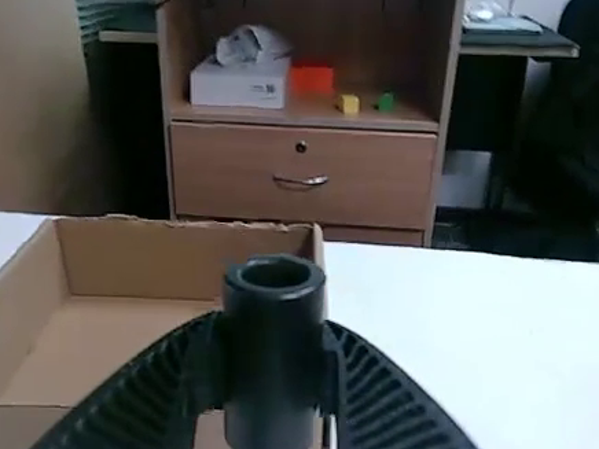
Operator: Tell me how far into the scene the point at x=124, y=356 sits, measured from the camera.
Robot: Estimated at 0.300 m.
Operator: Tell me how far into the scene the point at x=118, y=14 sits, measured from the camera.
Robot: Estimated at 1.411 m.
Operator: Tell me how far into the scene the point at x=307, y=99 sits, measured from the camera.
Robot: Estimated at 1.130 m.
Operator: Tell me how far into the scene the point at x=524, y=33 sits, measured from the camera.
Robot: Estimated at 1.359 m.
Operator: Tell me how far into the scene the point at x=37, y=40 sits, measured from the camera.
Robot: Estimated at 1.056 m.
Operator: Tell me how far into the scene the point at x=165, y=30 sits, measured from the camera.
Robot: Estimated at 0.990 m.
